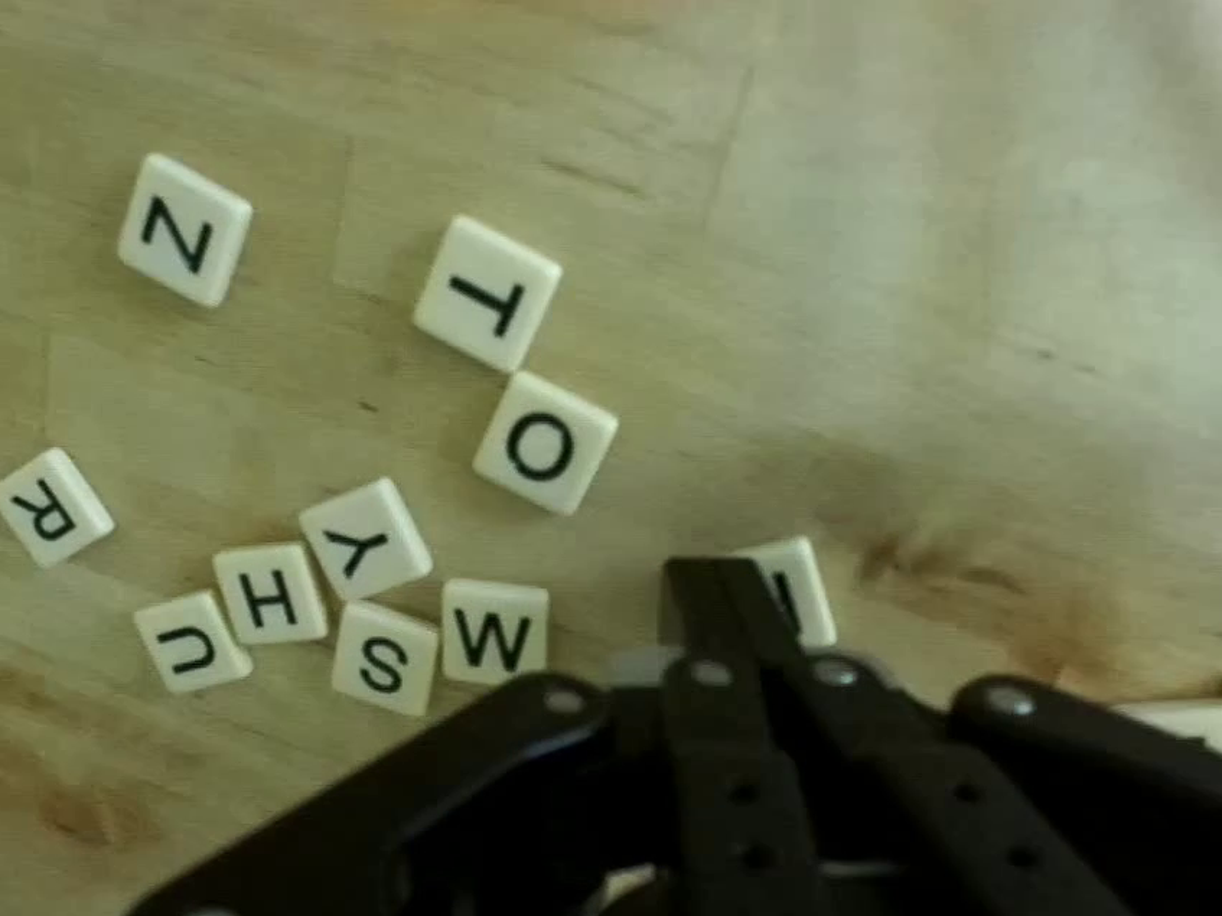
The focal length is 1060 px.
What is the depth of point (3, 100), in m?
0.177
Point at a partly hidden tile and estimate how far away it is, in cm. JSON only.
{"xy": [387, 639], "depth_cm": 19.2}
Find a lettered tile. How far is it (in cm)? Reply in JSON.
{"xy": [489, 286], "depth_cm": 16.3}
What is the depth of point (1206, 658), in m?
0.160
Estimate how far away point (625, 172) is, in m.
0.156
